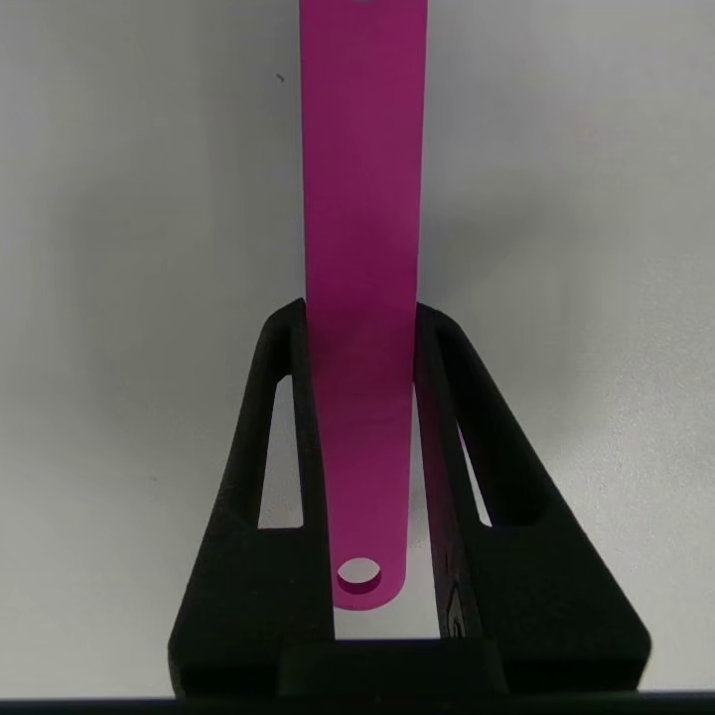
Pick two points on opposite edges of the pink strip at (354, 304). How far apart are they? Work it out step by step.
True size ≈ 1.9 cm
Endpoints: (307, 304), (415, 304)
Size in pixels = 415 − 307 = 108 px
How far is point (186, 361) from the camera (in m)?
0.14
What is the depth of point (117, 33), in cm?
12.1
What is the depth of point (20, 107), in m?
0.13
